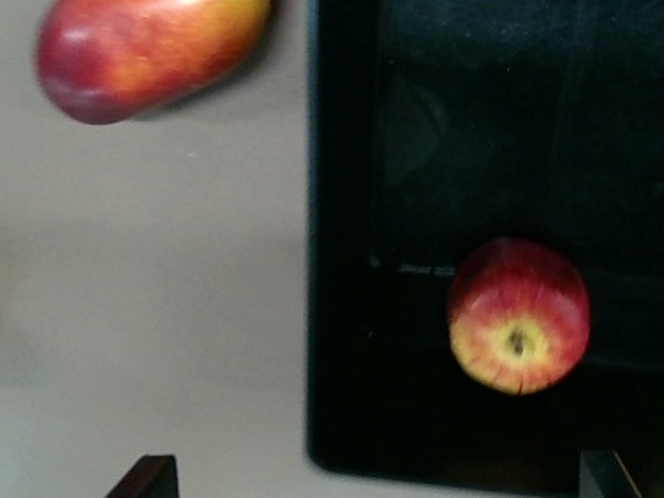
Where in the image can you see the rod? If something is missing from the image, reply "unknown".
unknown

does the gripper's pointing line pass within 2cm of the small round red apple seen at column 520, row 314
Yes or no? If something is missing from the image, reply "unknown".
no

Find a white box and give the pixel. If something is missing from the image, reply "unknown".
unknown

